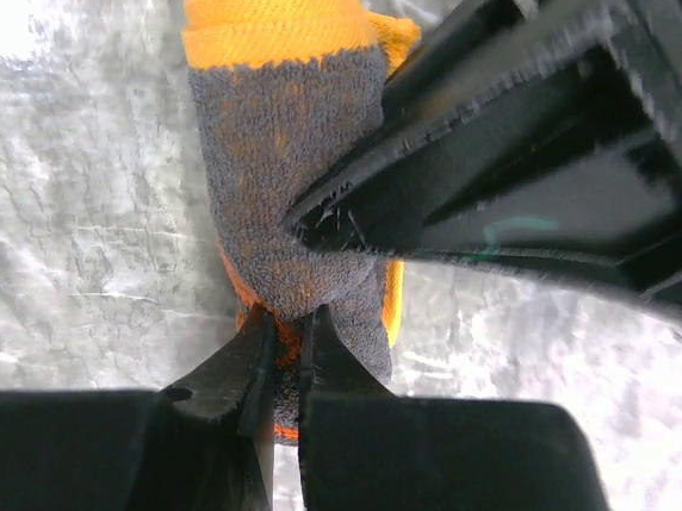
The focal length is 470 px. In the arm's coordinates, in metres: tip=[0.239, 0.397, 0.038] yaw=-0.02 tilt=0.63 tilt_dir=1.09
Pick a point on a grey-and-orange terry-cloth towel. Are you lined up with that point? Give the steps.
Grey-and-orange terry-cloth towel: at (291, 61)
Where the gripper would land if it went straight down: (274, 277)
Offset right in the image ≈ -0.006 m, ignoring height (the point only appears right of the landing spot because of the viewpoint)
Offset up in the image ≈ 0.071 m
Image right, in the arm's axes = (cos(yaw), sin(yaw)) = (cos(-0.02), sin(-0.02)) = (1.000, -0.020)
Image up, in the arm's axes = (-sin(yaw), cos(yaw)) = (0.020, 1.000)
Move = offset right * image right + offset up * image up = -0.006 * (1.000, -0.020) + 0.071 * (0.020, 1.000) = (-0.005, 0.071) m
New position = tip + move = (0.239, 0.397) + (-0.005, 0.071) = (0.234, 0.468) m
Distance to move = sqrt((-0.005)^2 + 0.071^2) = 0.071 m
Lined up (within 0.02 m)? 0.071 >= 0.02, so no
